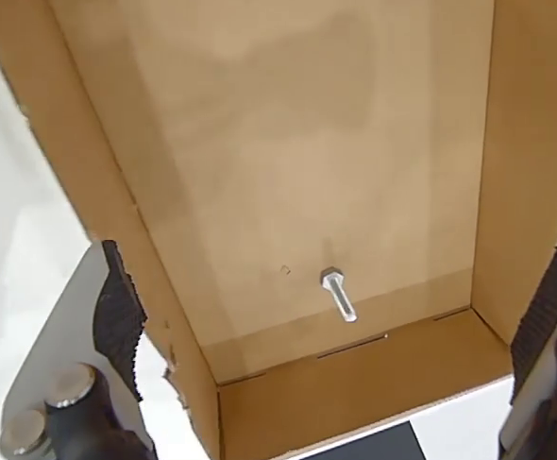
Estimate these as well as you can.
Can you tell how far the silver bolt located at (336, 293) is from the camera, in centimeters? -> 28.5 centimeters
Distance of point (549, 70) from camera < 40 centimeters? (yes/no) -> yes
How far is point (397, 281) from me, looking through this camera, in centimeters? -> 31.2 centimeters
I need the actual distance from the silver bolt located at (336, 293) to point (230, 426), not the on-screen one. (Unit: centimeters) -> 11.3 centimeters
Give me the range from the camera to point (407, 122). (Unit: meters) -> 0.245 meters
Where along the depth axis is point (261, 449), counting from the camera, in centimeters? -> 29.2 centimeters
